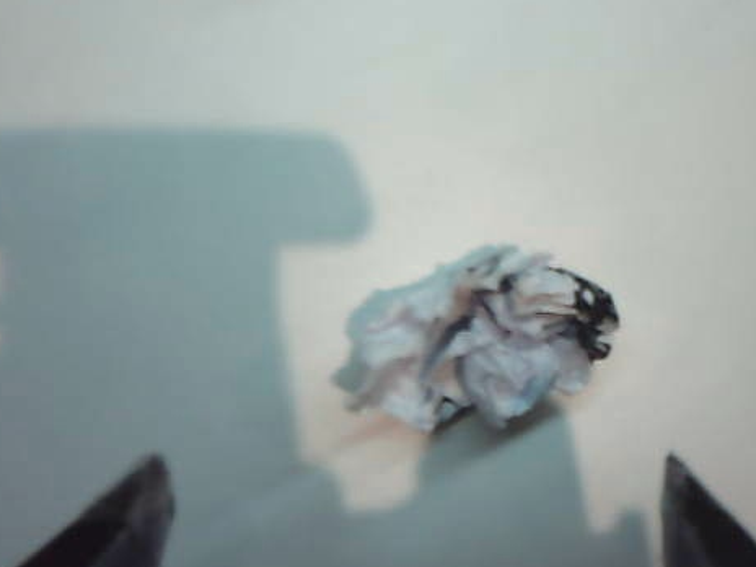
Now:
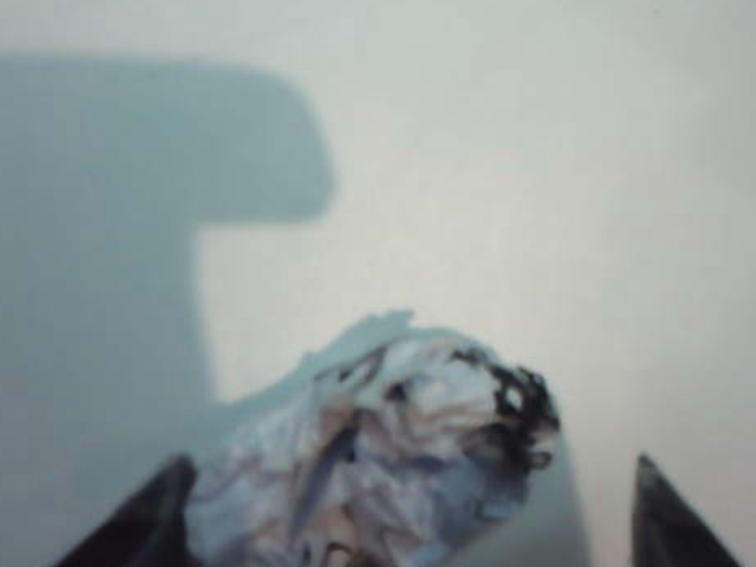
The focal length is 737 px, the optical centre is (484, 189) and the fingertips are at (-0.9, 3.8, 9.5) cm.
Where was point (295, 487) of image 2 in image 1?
[430, 341]
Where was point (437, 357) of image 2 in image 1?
[536, 265]
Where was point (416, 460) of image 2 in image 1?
[512, 337]
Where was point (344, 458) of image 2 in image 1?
[463, 329]
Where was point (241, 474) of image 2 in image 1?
[397, 323]
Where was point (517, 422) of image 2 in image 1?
[588, 318]
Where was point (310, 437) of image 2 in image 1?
[446, 303]
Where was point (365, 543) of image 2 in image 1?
[473, 387]
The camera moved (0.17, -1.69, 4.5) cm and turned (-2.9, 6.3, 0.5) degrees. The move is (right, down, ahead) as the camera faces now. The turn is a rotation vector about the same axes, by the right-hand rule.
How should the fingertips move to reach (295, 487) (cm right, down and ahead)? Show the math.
Same point in image 1: (430, 341)
Lens distortion: small
Without the rotation = (430, 341) rotated by (2.9, -6.3, -0.5) degrees = (350, 305)
Parallax in y = 305 - 487 = -182 px
Pixels from centre = 305 - 189 = 116 px
Depth = (focal length * move down - pixels from centre * move ahead) / parallax = (737 * (-1.69) - 116 * 4.5) / (-182) = (-1245.53 - 522) / (-182) = -1767.53 / (-182) = 9.7 cm
Right of the camera = (x - centre x) * depth / focal length = (295 - 484) * 9.7 / 737 = -2.5 cm
Down from the camera = (y - centre y) * depth / focal length = (487 - 189) * 9.7 / 737 = 3.9 cm
From the fingertips = (right, down, depth) - fingertips = (-2.5, 3.9, 9.7) - (-0.9, 3.8, 9.5) = (-1.6, 0.1, 0.2) cm
Between the fingers? yes
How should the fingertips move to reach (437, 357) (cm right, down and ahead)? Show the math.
Same point in image 1: (536, 265)
Lens distortion: small
Without the rotation = (536, 265) rotated by (2.9, -6.3, -0.5) degrees = (455, 227)
Parallax in y = 227 - 357 = -130 px
Pixels from centre = 227 - 189 = 38 px
Depth = (focal length * move down - pixels from centre * move ahead) / parallax = (737 * (-1.69) - 38 * 4.5) / (-130) = (-1245.53 - 171) / (-130) = -1416.53 / (-130) = 10.9 cm
Right of the camera = (x - centre x) * depth / focal length = (437 - 484) * 10.9 / 737 = -0.7 cm
Down from the camera = (y - centre y) * depth / focal length = (357 - 189) * 10.9 / 737 = 2.5 cm
From the fingertips = (right, down, depth) - fingertips = (-0.7, 2.5, 10.9) - (-0.9, 3.8, 9.5) = (0.2, -1.3, 1.4) cm
Between the fingers? no
